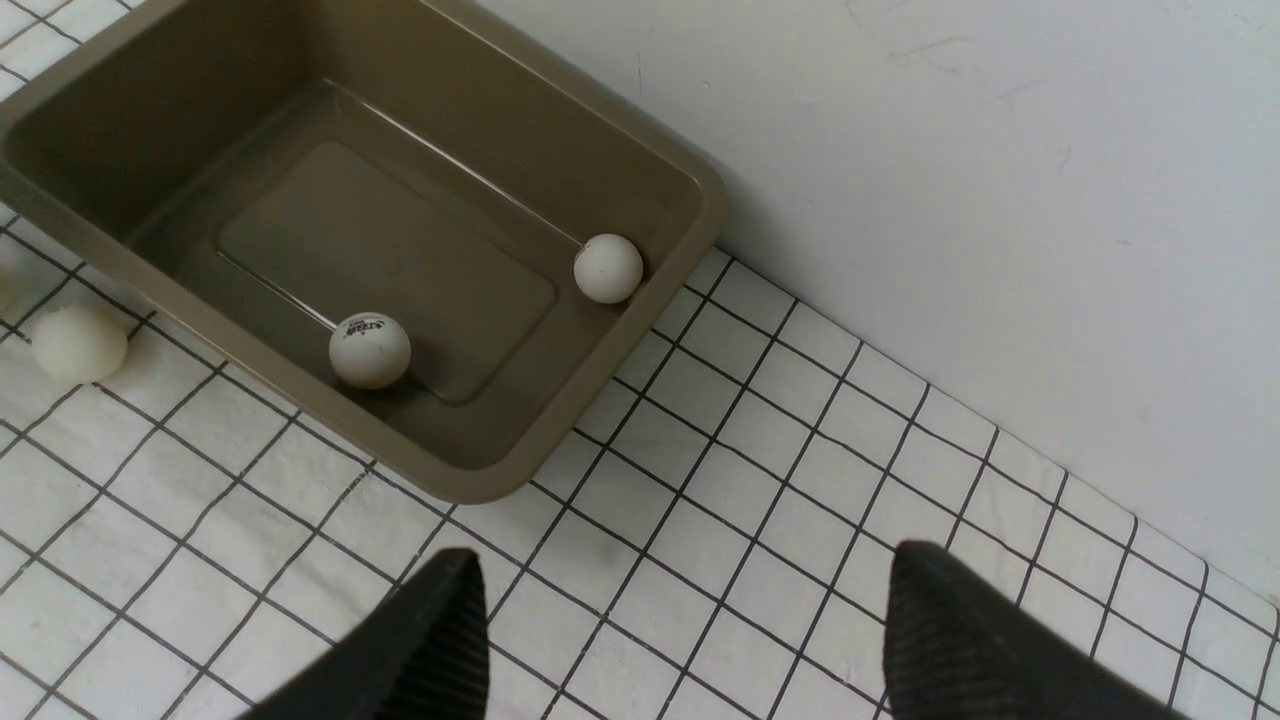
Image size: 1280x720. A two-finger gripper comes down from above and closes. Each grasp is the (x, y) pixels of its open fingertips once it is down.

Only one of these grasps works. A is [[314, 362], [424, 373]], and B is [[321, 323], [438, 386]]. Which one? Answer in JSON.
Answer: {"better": "B", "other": "blocked"}

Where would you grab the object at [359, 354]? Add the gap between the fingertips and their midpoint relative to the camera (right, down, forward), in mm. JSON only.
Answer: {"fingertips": [[326, 339], [413, 396]], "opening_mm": 57, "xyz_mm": [-155, -4, 487]}

